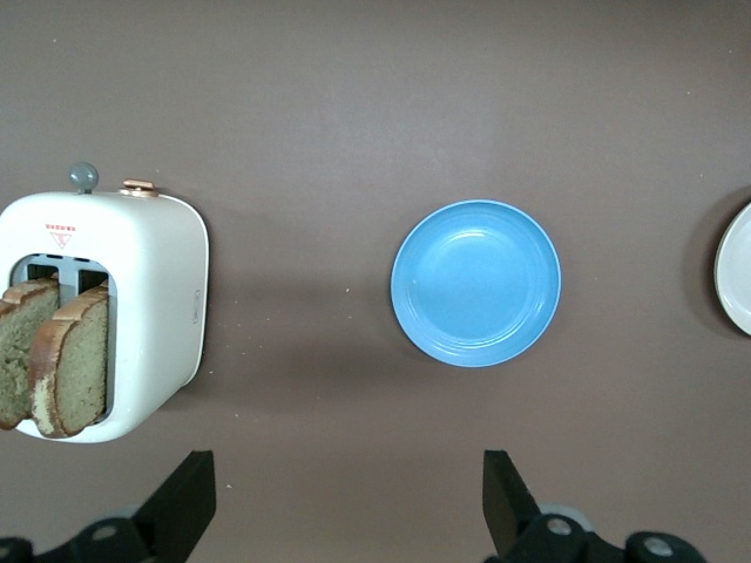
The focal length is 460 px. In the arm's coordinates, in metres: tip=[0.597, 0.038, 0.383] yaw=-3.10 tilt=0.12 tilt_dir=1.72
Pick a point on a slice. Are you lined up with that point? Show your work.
Slice: pixel (68, 348)
Spot straight below the gripper: (366, 272)
Error right in the picture ≈ -0.219 m
Error up in the picture ≈ -0.015 m
Picture right, in the arm's axes = (cos(yaw), sin(yaw)) = (cos(-3.10), sin(-3.10)) = (-0.999, -0.042)
Picture up, in the arm's axes = (-sin(yaw), cos(yaw)) = (0.042, -0.999)
Move = error right · picture right + error up · picture up = -0.219 · (-0.999, -0.042) + (-0.015) · (0.042, -0.999) = (0.218, 0.024) m
Goal = tip + move = (0.597, 0.038) + (0.218, 0.024) = (0.815, 0.062) m
Distance to move = √(0.218² + 0.024²) = 0.219 m
Lined up (within 0.02 m)? 0.219 ≥ 0.02, so no
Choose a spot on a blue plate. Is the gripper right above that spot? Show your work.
Blue plate: pixel (475, 276)
Spot straight below the gripper: (366, 272)
Error right in the picture ≈ 0.131 m
Error up in the picture ≈ -0.006 m
Picture right, in the arm's axes = (cos(yaw), sin(yaw)) = (cos(-3.10), sin(-3.10)) = (-0.999, -0.042)
Picture up, in the arm's axes = (-sin(yaw), cos(yaw)) = (0.042, -0.999)
Move = error right · picture right + error up · picture up = 0.131 · (-0.999, -0.042) + (-0.006) · (0.042, -0.999) = (-0.131, 0.000) m
Goal = tip + move = (0.597, 0.038) + (-0.131, 0.000) = (0.466, 0.038) m
Distance to move = √((-0.131)² + 0.000²) = 0.131 m
Lined up (within 0.02 m)? 0.131 ≥ 0.02, so no
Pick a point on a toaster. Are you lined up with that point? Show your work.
Toaster: pixel (134, 237)
Spot straight below the gripper: (366, 272)
Error right in the picture ≈ -0.193 m
Error up in the picture ≈ 0.061 m
Picture right, in the arm's axes = (cos(yaw), sin(yaw)) = (cos(-3.10), sin(-3.10)) = (-0.999, -0.042)
Picture up, in the arm's axes = (-sin(yaw), cos(yaw)) = (0.042, -0.999)
Move = error right · picture right + error up · picture up = -0.193 · (-0.999, -0.042) + 0.061 · (0.042, -0.999) = (0.195, -0.053) m
Goal = tip + move = (0.597, 0.038) + (0.195, -0.053) = (0.792, -0.015) m
Distance to move = √(0.195² + (-0.053)²) = 0.202 m
Lined up (within 0.02 m)? 0.202 ≥ 0.02, so no
